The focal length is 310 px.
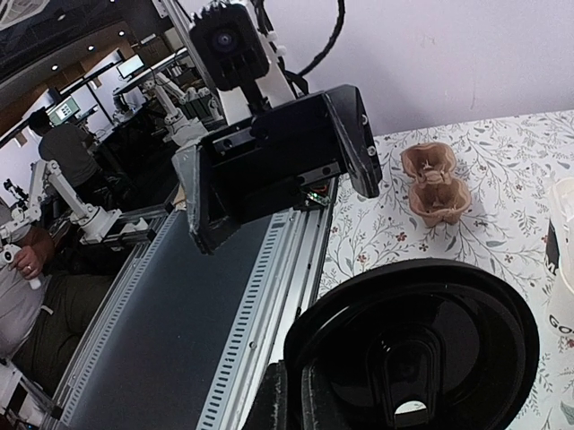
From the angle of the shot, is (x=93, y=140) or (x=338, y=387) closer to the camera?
(x=338, y=387)

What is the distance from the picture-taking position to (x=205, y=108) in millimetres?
1234

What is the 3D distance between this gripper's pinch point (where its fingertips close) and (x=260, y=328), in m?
0.396

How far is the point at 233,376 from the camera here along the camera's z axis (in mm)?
415

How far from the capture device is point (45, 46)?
3.115m

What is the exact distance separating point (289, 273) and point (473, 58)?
0.664 meters

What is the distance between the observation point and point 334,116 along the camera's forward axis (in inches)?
6.42

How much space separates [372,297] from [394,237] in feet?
1.429

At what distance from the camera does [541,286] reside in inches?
12.37

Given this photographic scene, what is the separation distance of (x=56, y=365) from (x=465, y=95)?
1.353 metres

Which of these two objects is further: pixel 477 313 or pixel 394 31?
pixel 394 31

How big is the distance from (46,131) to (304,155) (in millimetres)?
2941

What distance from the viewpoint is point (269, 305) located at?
0.492m

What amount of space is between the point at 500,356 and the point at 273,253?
509 mm

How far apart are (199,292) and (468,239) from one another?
49.8 cm

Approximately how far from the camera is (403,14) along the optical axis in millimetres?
565

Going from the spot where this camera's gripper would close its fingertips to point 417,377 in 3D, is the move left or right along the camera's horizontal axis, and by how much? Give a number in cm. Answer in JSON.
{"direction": "right", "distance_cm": 4.5}

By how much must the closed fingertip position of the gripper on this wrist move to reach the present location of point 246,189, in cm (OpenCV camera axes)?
(-3.2, -7.0, 12.7)

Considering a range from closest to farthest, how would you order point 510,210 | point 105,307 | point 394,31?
point 510,210, point 394,31, point 105,307

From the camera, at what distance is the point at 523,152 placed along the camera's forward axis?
491mm

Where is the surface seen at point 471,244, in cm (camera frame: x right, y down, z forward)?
(28.4, 4.8, 41.6)

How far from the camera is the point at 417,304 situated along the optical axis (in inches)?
3.50

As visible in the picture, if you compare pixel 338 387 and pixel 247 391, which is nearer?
pixel 338 387

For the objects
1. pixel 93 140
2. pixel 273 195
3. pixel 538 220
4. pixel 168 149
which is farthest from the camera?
pixel 168 149

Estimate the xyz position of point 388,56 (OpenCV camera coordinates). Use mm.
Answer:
(243, -379, 648)

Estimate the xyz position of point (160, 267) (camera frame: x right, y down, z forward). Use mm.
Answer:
(-312, 132, 693)

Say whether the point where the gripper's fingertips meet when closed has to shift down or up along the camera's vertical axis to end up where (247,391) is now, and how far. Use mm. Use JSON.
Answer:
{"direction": "down", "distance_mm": 205}
